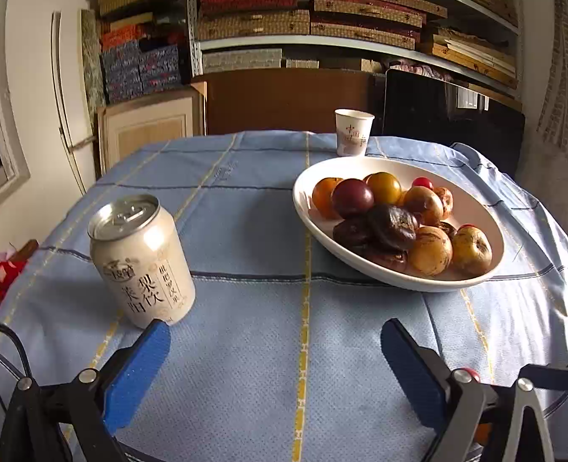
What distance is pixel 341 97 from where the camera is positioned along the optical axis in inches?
43.93

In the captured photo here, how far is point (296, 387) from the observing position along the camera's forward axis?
5.66 inches

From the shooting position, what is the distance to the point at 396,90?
1.001 metres

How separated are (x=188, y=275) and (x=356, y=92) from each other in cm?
122.7

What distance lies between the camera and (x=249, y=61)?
42.44 inches

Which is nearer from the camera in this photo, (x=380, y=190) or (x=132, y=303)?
(x=132, y=303)

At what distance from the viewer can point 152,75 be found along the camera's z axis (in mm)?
1104

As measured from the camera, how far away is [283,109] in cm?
116.7

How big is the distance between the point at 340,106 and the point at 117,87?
125.4 centimetres

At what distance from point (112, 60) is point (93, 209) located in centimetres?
138.5

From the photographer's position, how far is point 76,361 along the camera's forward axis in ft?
0.453

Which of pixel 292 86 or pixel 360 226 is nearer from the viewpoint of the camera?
pixel 360 226

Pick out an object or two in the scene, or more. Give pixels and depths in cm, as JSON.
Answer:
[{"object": "paper cup", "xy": [353, 132], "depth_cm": 42.2}, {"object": "white oval bowl", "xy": [481, 212], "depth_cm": 26.7}, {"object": "pale drink can", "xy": [142, 263], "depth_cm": 13.7}]

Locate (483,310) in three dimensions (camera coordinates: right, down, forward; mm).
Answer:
(191, 70, 184)

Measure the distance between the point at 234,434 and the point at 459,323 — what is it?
0.639 ft

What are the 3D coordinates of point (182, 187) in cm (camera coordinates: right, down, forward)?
(-15.1, -6.7, 36.5)

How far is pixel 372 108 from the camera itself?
1.124 m

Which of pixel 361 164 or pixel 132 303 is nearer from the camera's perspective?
pixel 132 303
